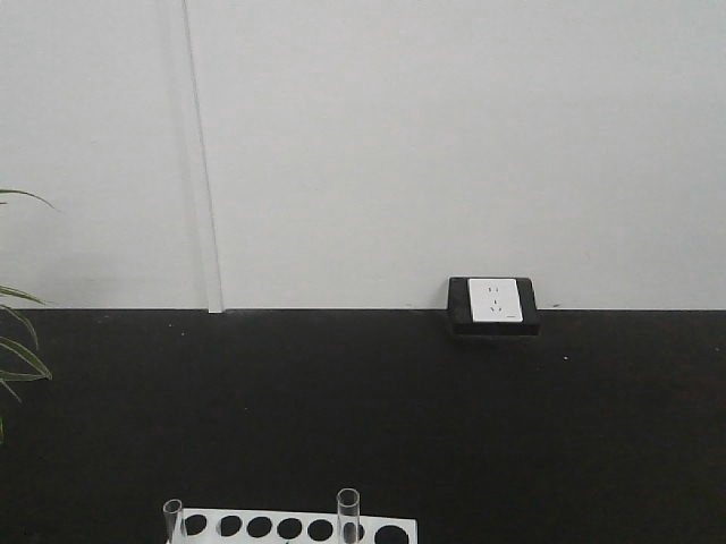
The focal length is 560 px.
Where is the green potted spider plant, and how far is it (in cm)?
(43, 374), 86.1 cm
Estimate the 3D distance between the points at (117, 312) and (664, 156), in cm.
101.1
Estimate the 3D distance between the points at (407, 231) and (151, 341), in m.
0.480
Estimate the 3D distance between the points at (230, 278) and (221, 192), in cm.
16.5
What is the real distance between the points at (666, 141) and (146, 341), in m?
0.935
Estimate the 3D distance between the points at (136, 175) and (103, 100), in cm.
12.8
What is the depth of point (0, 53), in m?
0.857
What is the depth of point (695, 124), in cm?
90.2
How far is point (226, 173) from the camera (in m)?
0.944
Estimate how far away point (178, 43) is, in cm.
85.2
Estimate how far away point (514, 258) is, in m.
1.002
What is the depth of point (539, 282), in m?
1.027
